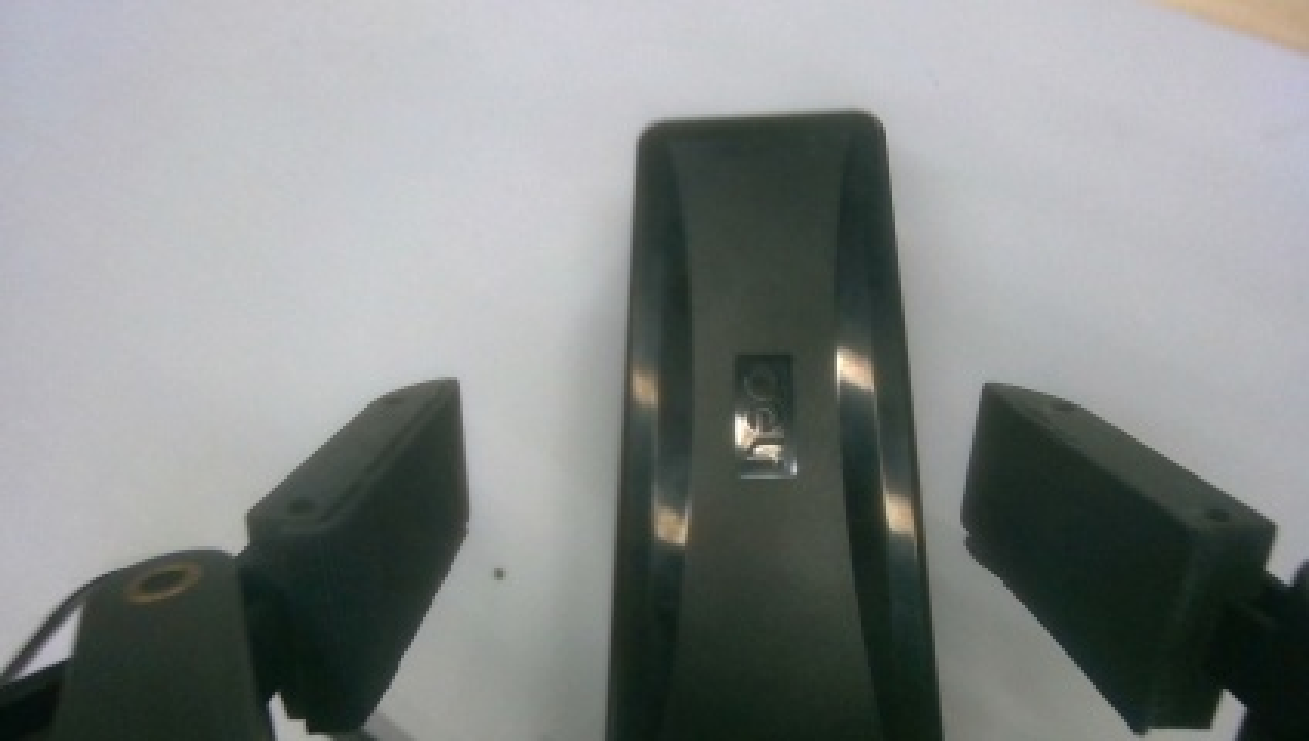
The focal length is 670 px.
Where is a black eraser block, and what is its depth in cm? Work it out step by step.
Pixel: (767, 449)
Edge pixels: (625, 426), (912, 426)
Span in the image = 912 - 625 = 287 px
True span: about 4.9 cm
Distance = focal length * true span / span in the image = 670 * 4.9 / 287 = 11.4 cm
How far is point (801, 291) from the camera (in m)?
0.12
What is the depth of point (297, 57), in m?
0.20
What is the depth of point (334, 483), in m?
0.07
